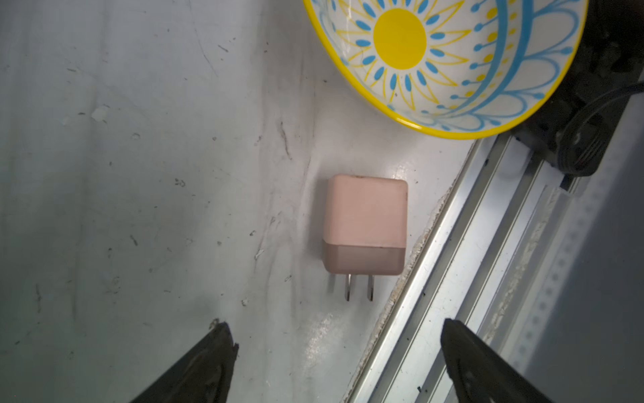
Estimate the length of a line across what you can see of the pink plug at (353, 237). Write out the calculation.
Actual size ≈ 4.0 cm
Edges: (323, 235), (406, 242)
Apparent size = √((406 - 323)² + (242 - 235)²) = 83 px
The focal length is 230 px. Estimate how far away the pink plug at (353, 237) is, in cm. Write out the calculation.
Distance from the camera = focal length × actual size / apparent size = 230 × 4.0 / 83 = 11.1 cm
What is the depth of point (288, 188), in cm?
12.5
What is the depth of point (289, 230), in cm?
12.6
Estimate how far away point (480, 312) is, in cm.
15.0
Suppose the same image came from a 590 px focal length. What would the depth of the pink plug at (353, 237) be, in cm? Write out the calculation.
Distance from the camera = focal length × actual size / apparent size = 590 × 4.0 / 83 = 28.4 cm
